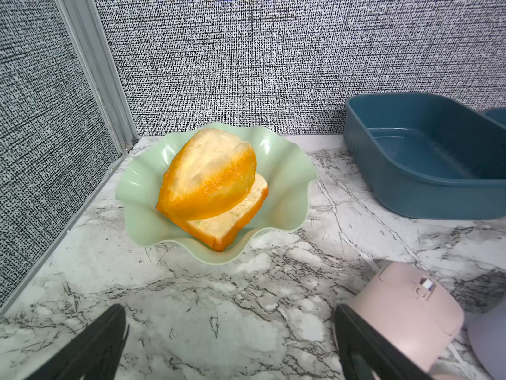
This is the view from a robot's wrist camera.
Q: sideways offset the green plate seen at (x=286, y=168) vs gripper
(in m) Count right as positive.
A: 0.079
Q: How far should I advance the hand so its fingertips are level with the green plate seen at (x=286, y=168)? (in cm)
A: 19.2
